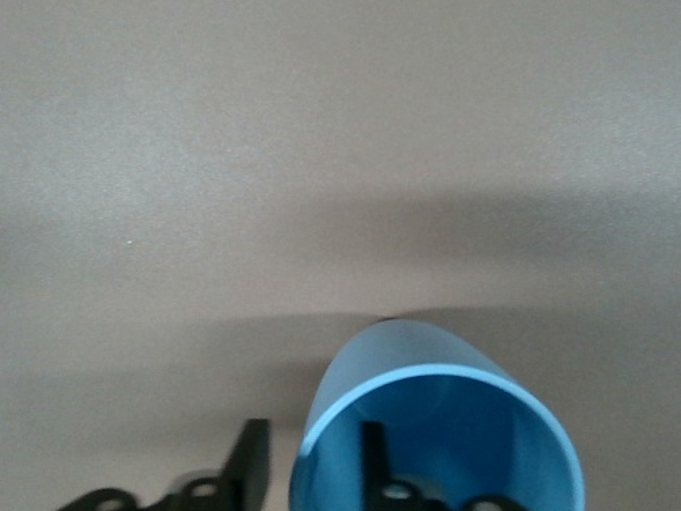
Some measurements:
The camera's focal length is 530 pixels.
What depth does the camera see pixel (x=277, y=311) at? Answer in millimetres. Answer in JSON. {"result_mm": 236}
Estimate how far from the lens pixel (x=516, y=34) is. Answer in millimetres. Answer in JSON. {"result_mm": 222}
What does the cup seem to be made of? It looks like it is made of plastic.
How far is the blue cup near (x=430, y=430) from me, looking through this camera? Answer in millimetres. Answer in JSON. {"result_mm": 233}
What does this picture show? It shows a black robot gripper at a blue cup on a plain greyish surface.
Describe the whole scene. A blue cup lies at the bottom of the view with its open end facing the camera, on a plain grey-beige surface. Two black gripper fingers reach in from the bottom edge, one of them in front of the cup's opening and the other to its left. Soft shadows fall across the otherwise bare surface.
